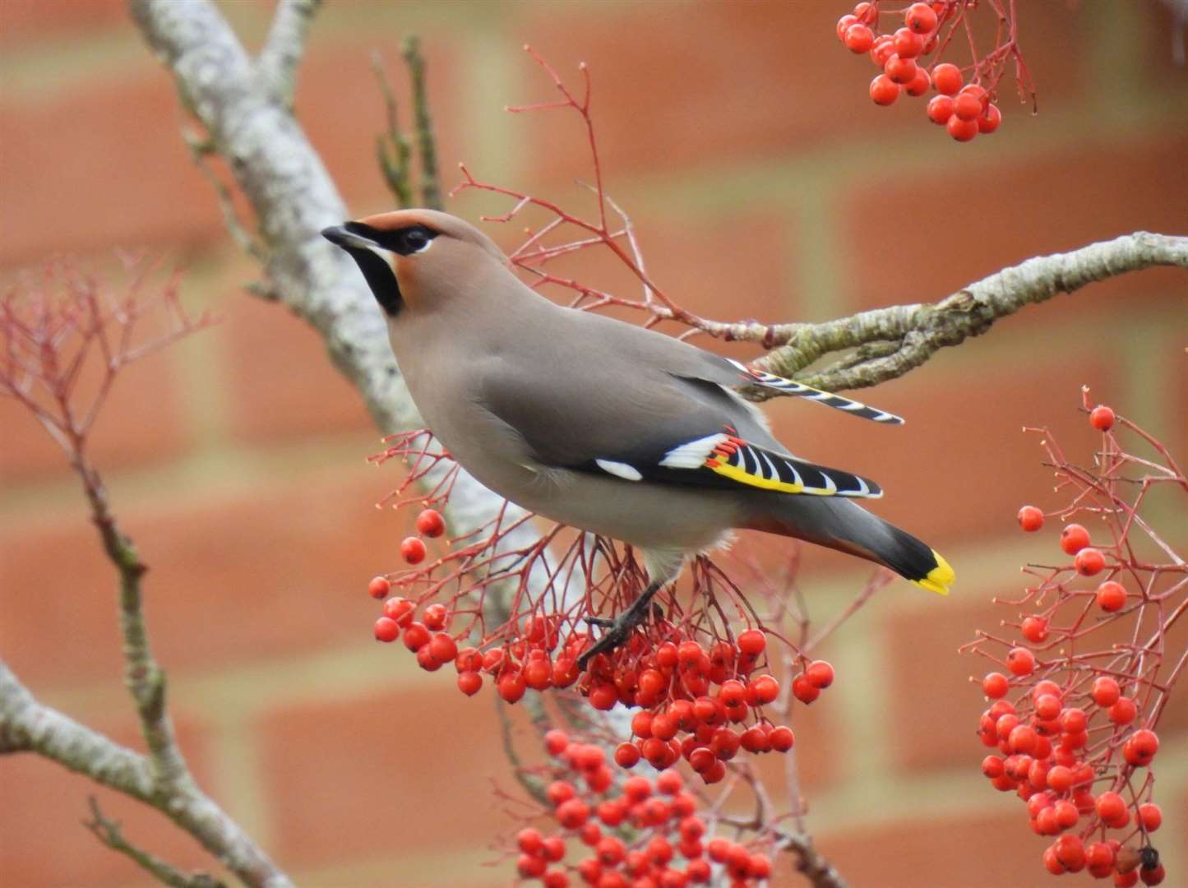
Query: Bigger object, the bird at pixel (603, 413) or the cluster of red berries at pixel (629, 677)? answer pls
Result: bird
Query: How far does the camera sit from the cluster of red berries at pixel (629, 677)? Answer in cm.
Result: 66.0
